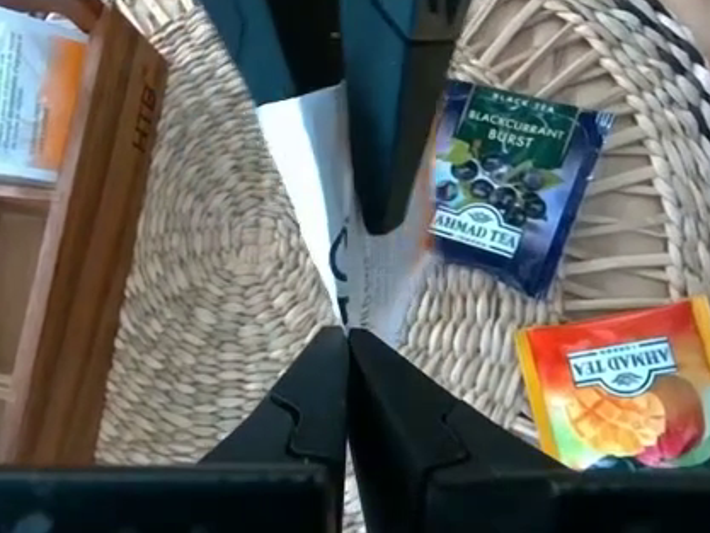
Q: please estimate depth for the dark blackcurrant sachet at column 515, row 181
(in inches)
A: 8.4 inches
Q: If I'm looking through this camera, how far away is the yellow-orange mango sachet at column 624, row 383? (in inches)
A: 7.6 inches
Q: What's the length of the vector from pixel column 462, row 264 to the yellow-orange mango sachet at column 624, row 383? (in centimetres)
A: 6.7 centimetres
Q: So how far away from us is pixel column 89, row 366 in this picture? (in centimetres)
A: 22.1 centimetres
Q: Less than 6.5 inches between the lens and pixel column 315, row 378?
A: yes
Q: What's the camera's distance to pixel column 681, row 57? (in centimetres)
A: 21.7 centimetres
